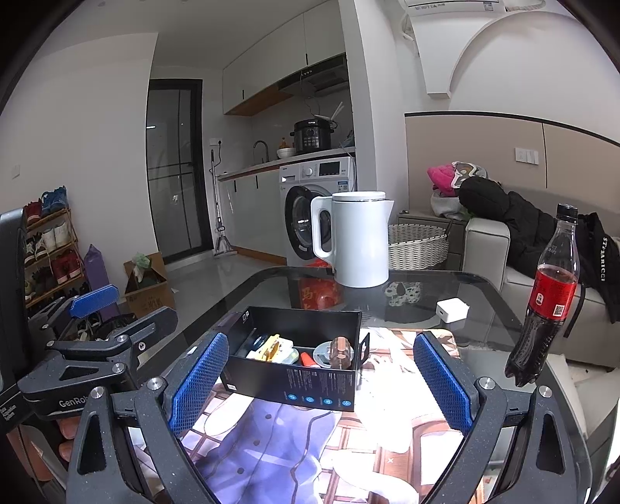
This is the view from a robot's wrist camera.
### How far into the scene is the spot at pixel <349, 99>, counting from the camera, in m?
1.64m.

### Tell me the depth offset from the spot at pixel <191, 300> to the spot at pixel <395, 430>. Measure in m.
-1.32m.

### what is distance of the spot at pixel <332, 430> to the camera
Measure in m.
0.22m.

